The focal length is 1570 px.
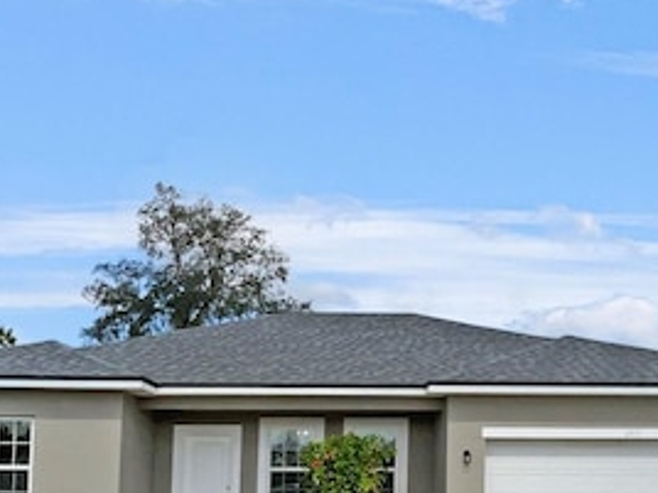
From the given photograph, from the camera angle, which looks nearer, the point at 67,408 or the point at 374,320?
the point at 67,408

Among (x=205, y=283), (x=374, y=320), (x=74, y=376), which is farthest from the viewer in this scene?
(x=205, y=283)

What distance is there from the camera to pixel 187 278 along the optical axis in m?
55.5

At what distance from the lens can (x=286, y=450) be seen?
78.8 ft

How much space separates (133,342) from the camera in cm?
2805

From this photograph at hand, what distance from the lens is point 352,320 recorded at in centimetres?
2968

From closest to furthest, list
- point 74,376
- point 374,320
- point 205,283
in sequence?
1. point 74,376
2. point 374,320
3. point 205,283

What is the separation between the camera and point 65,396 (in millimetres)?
21922

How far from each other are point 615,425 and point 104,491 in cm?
720

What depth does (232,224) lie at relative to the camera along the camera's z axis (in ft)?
184

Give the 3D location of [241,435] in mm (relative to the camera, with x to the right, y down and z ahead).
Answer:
(-1324, 2864, 24033)

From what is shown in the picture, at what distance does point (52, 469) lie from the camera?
2184 centimetres

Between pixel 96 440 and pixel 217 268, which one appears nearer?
pixel 96 440

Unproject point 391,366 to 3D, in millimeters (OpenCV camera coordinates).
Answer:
(965, 1848, 24307)

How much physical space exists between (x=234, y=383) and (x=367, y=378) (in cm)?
195

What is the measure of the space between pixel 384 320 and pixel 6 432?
9566 mm

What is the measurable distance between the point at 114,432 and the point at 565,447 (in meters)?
6.37

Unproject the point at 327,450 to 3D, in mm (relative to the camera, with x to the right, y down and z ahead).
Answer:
(-17, 2905, 22619)

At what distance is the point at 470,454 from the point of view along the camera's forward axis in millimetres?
22279

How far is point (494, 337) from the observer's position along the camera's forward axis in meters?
27.8

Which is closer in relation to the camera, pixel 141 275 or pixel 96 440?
pixel 96 440

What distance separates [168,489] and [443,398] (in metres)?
4.55

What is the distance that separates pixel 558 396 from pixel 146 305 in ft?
114
